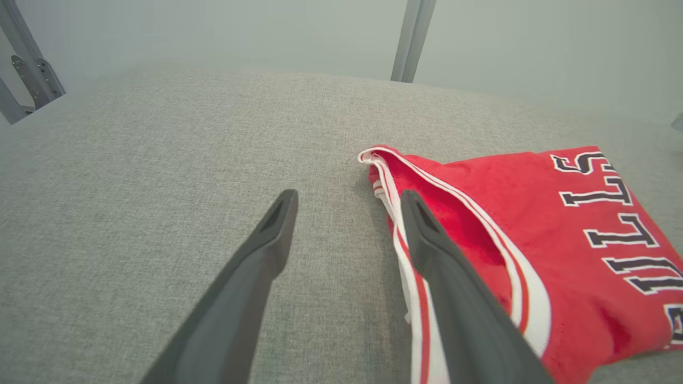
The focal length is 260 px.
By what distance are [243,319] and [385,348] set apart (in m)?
0.11

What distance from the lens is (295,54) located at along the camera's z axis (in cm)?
68.3

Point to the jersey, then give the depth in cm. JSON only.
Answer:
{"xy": [533, 229], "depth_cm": 16.5}

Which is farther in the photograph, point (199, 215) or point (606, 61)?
point (606, 61)

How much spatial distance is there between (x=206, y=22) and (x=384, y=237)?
0.72m

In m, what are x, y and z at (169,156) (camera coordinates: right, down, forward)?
(-0.149, -0.022, 0.219)

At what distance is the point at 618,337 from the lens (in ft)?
0.38

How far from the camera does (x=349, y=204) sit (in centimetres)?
20.0

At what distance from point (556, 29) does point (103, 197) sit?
96.8cm

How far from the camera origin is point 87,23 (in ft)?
2.02

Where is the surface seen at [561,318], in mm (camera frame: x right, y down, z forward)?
(100, 63, 114)

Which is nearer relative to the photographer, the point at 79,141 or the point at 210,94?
the point at 79,141

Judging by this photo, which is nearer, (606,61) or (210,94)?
(210,94)

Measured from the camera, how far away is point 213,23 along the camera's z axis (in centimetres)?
62.8

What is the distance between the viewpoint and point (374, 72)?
0.72 metres

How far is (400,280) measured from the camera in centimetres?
16.2

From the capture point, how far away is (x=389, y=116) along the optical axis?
307mm

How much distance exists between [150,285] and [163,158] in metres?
0.11
